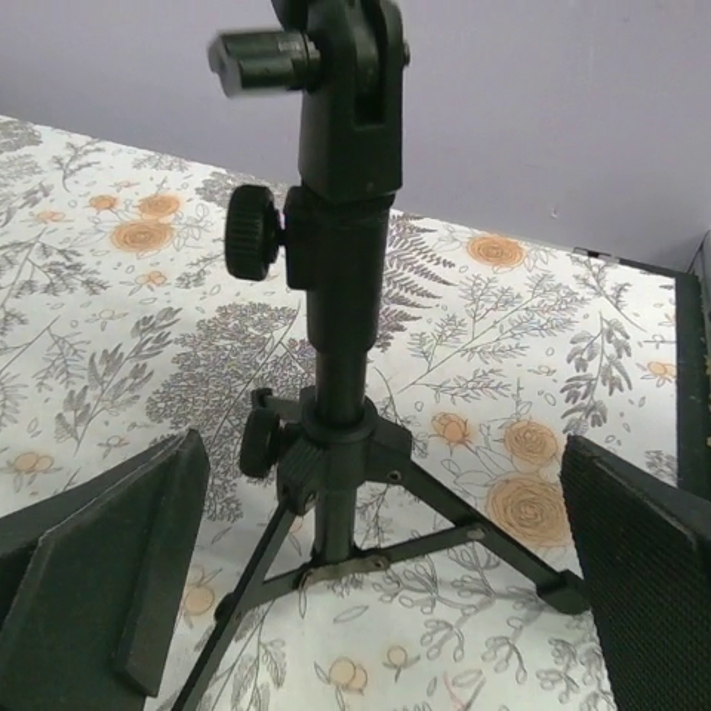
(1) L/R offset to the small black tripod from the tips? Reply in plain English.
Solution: For the small black tripod: 7 millimeters to the left.
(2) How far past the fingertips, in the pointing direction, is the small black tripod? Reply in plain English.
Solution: Roughly 35 millimeters.
